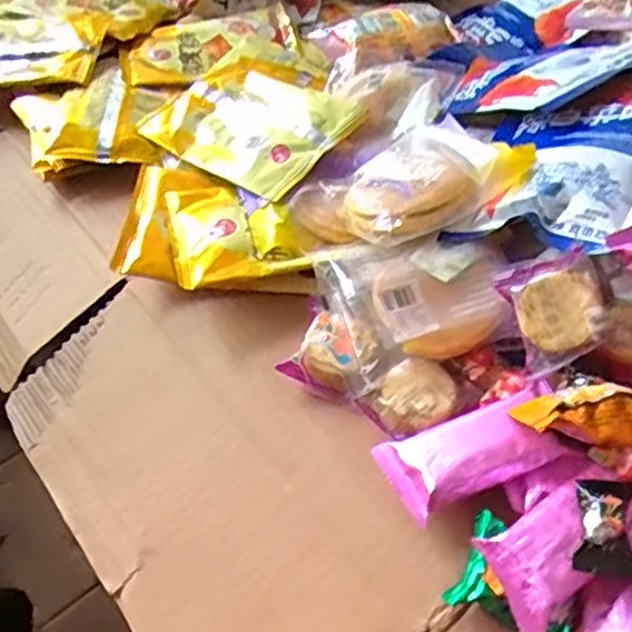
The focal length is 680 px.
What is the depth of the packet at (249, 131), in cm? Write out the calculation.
Opposite edges: (138, 131), (362, 113)
Actual span ≈ 16.8 cm
Span in pixels = sqrt((362 - 138)^2 + (131 - 113)^2) = 225 px
Distance = focal length * actual span / span in pixels = 680 * 16.8 / 225 = 50.8 cm
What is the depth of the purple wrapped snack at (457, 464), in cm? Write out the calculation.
Opposite edges: (382, 471), (537, 393)
Actual span ≈ 8.6 cm
Span in pixels = sqrt((537 - 382)^2 + (471 - 393)^2) = 174 px
Distance = focal length * actual span / span in pixels = 680 * 8.6 / 174 = 33.6 cm
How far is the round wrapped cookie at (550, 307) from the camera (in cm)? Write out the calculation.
Opposite edges: (530, 259), (570, 363)
Actual span ≈ 5.8 cm
Span in pixels = sqrt((570 - 530)^2 + (363 - 259)^2) = 111 px
Distance = focal length * actual span / span in pixels = 680 * 5.8 / 111 = 35.5 cm
